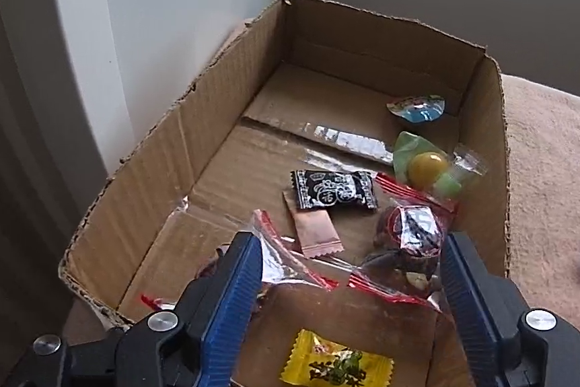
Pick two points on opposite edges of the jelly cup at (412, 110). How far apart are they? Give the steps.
Real size ≈ 3.9 cm
Endpoints: (390, 112), (444, 108)
Size in the image = √((444 - 390)² + (112 - 108)²) = 54 px
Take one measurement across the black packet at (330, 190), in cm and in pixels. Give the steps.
Real size ≈ 4.8 cm
Endpoints: (294, 190), (374, 190)
Size in the image = 374 - 294 = 80 px
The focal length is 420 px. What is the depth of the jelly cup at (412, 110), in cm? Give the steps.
Depth = focal length · real size / size in the image = 420 · 3.9 / 54 = 30.3 cm
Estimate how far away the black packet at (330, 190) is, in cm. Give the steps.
Depth = focal length · real size / size in the image = 420 · 4.8 / 80 = 25.2 cm
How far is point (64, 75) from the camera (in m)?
0.15
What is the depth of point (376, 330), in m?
0.19
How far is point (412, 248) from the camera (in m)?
0.20
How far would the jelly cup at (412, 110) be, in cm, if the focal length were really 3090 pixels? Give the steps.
Depth = focal length · real size / size in the image = 3090 · 3.9 / 54 = 223.2 cm
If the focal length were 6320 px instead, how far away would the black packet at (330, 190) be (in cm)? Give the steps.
Depth = focal length · real size / size in the image = 6320 · 4.8 / 80 = 379.2 cm
